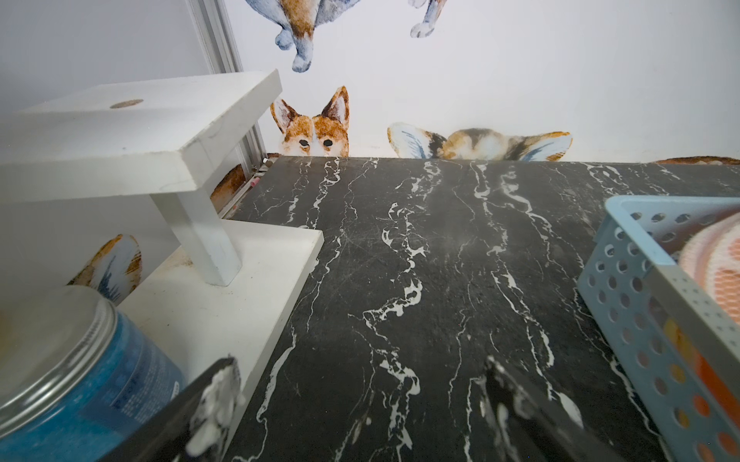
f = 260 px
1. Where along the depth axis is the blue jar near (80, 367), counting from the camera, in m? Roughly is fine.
around 0.11 m
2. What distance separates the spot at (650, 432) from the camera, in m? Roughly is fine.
around 0.15 m
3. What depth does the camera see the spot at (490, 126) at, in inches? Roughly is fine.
around 16 in
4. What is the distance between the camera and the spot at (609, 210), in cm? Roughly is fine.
around 18 cm
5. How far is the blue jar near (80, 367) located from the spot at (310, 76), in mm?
around 417 mm
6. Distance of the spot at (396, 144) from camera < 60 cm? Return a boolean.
true
